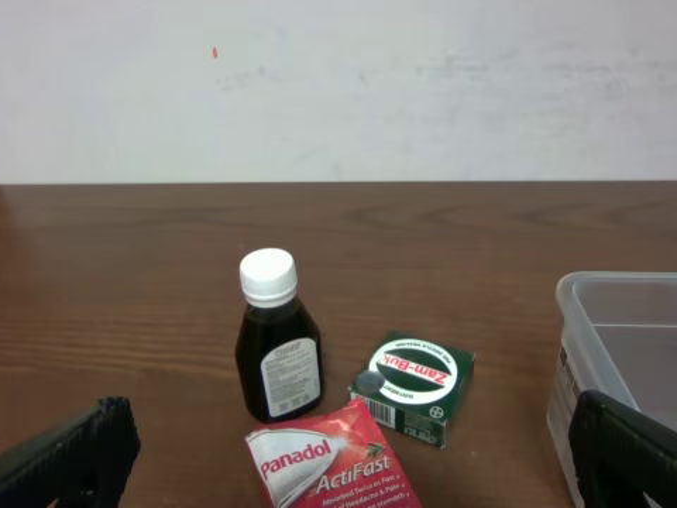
**Question:** How do I reposition the tool tip sideways and up or down so it's aimed at the red packet near x=327, y=464?
**Answer:** 0.007 m to the left, then 0.121 m down

**Question:** Is the bottle near x=279, y=345 left or right of the gripper, and by how much?
**Answer:** 0.035 m to the left

**Question:** What is the forward (approach-axis) distance from the jaw tips to the green Zam-Buk box near x=412, y=383?
**Answer:** approx. 0.148 m

**Question:** whats the distance gripper tips -> the white cap near x=268, y=274
**Answer:** approx. 0.155 m

**Question:** Would the gripper have to move left or right to meet the green Zam-Buk box near x=412, y=383?
**Answer:** right

**Question:** Project the fingertip-to-red packet near x=327, y=464 vector onto the approach axis: how long is it?
**Answer:** approx. 0.087 m

